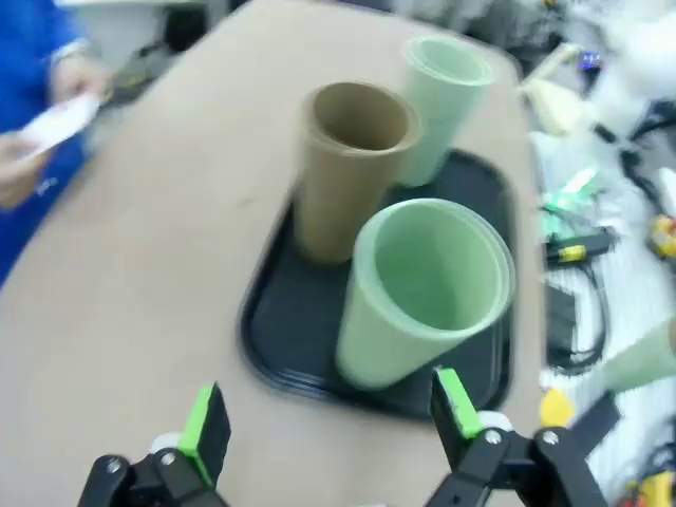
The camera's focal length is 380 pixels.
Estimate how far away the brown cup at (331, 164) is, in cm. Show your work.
True size: about 7.2 cm
Edge pixels: (302, 148), (384, 194)
Size in the image = sqrt((384 - 302)^2 + (194 - 148)^2) = 94 px
Depth = focal length * true size / size in the image = 380 * 7.2 / 94 = 29.1 cm
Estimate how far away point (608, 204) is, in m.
0.66
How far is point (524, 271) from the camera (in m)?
0.41
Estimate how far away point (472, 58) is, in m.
0.34
